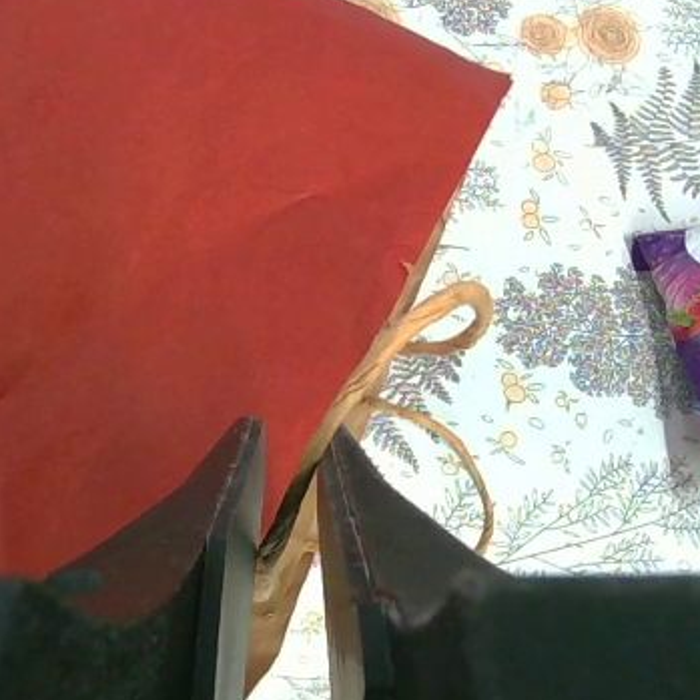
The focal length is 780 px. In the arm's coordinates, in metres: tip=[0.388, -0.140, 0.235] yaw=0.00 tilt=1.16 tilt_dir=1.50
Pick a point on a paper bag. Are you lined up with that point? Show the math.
Paper bag: at (45, 187)
Where the gripper would land if lowered vertically: (218, 507)
Error right in the image ≈ -0.063 m
Error up in the image ≈ 0.085 m
Image right, in the arm's axes = (cos(yaw), sin(yaw)) = (cos(0.00), sin(0.00)) = (1.000, 0.000)
Image up, in the arm's axes = (-sin(yaw), cos(yaw)) = (0.000, 1.000)
Move = error right * image right + error up * image up = -0.063 * (1.000, 0.000) + 0.085 * (0.000, 1.000) = (-0.063, 0.085) m
Target = tip + move = (0.388, -0.140) + (-0.063, 0.085) = (0.325, -0.055) m
Length of the move = sqrt((-0.063)^2 + 0.085^2) = 0.106 m
Lined up (within 0.02 m)? 0.106 >= 0.02, so no
